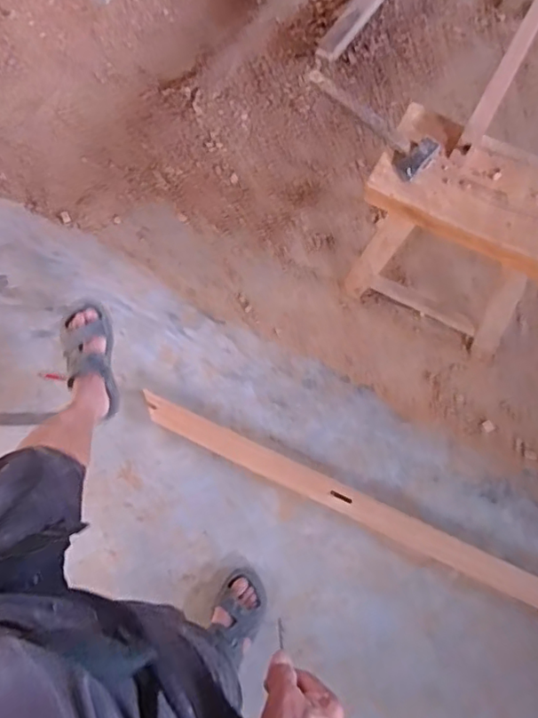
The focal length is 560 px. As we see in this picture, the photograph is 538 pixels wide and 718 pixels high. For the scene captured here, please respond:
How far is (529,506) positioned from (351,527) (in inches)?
16.58

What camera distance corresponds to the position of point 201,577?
1.399 m

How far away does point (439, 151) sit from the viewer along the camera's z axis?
1.106m

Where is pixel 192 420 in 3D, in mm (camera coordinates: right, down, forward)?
(-193, 149, 1450)

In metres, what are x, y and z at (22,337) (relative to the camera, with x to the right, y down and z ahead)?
(-0.655, -0.065, 1.523)

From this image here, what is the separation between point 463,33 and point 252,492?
1638mm

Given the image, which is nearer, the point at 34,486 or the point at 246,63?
the point at 34,486

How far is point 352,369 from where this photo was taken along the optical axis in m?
1.545

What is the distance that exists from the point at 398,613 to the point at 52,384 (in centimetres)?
100.2

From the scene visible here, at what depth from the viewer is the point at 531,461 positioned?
4.659ft

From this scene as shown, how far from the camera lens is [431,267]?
5.429 feet

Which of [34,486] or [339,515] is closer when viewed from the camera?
[34,486]

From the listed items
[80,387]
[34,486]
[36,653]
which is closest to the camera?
[36,653]

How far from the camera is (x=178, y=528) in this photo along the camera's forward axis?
4.578 ft

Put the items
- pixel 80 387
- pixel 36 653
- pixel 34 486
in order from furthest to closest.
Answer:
pixel 80 387
pixel 34 486
pixel 36 653

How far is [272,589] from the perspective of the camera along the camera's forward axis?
1331mm

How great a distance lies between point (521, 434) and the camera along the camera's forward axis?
145.4 centimetres

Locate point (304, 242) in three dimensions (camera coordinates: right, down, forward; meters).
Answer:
(0.103, -0.348, 1.612)

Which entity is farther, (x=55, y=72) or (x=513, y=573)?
(x=55, y=72)

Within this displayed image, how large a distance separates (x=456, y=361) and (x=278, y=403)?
50.3cm

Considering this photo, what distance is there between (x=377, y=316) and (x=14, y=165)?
1.230 meters

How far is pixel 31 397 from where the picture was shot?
4.829 ft

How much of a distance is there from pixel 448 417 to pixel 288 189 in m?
0.810
